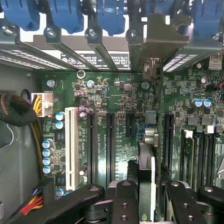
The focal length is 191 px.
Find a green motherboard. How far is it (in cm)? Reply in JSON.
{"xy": [128, 96], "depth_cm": 20.4}
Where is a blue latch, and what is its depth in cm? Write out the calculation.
Location: (63, 12)
Edges: (51, 15), (82, 8)
Apparent size = sqrt((82 - 51)**2 + (15 - 8)**2) = 32 px
Physical size ~ 1.3 cm
Depth = focal length * physical size / apparent size = 191 * 1.3 / 32 = 7.8 cm
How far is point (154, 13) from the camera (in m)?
0.09
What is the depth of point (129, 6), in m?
0.09
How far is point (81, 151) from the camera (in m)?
0.21
